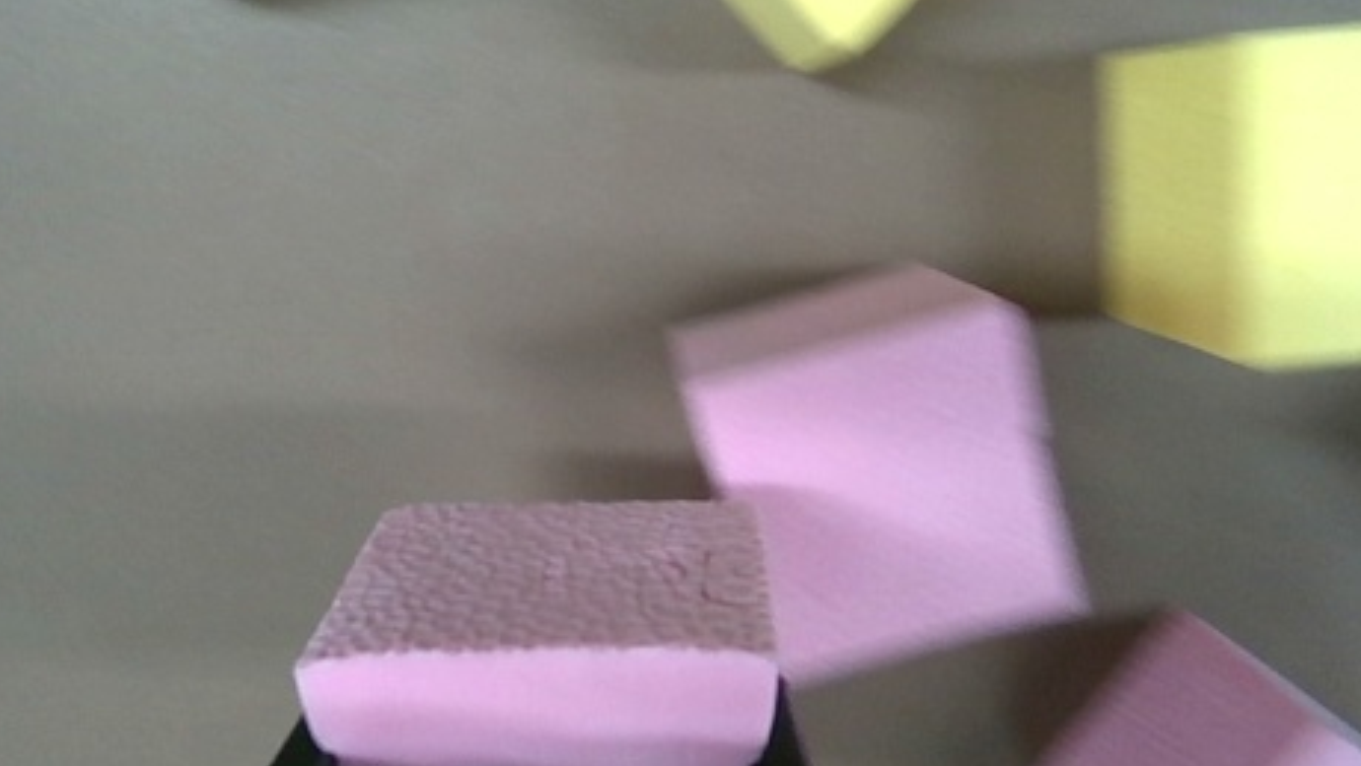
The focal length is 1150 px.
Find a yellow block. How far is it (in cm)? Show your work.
Position in the image: (1321, 193)
Opposite edges: (1324, 32), (1349, 362)
Apparent size = √((1349 - 1324)² + (362 - 32)²) = 331 px
True size ≈ 6.0 cm
Depth = focal length × true size / apparent size = 1150 × 6.0 / 331 = 20.8 cm
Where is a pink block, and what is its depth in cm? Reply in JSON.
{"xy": [868, 409], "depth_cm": 21.1}
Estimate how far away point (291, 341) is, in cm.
27.1
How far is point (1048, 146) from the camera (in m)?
0.264
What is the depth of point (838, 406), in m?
0.211
